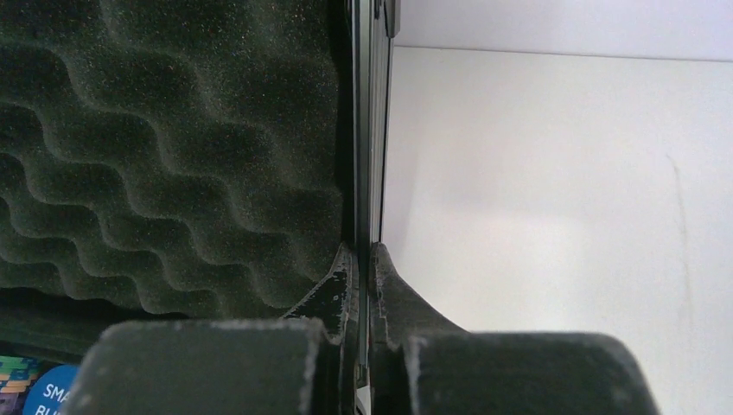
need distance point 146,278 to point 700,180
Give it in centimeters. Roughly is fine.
35
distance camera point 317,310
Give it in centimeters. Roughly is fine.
8
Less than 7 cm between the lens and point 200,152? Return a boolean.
false
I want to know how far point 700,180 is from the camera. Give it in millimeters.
259
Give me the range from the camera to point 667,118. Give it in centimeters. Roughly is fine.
27
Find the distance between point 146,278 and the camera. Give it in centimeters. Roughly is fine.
18
